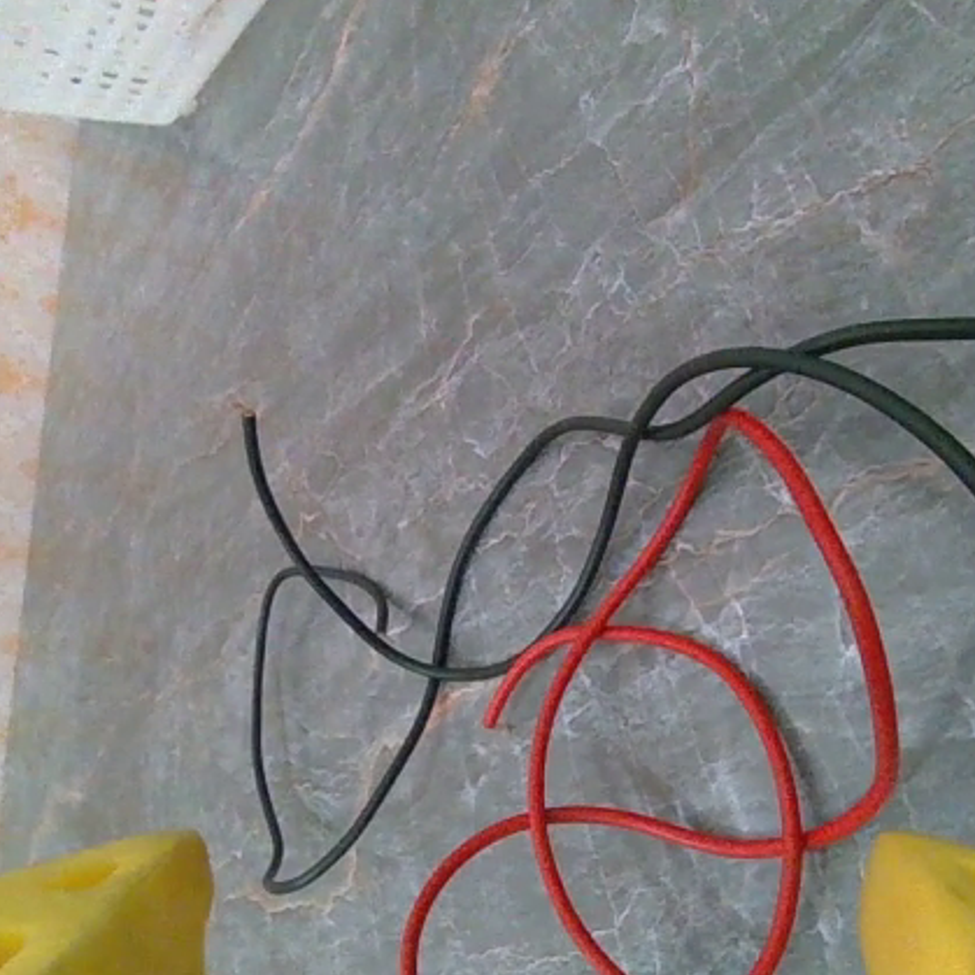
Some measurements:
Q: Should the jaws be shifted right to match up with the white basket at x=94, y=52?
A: no
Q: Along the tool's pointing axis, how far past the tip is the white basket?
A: 39 centimeters from the fingertips.
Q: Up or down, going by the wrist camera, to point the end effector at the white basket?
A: Go up.
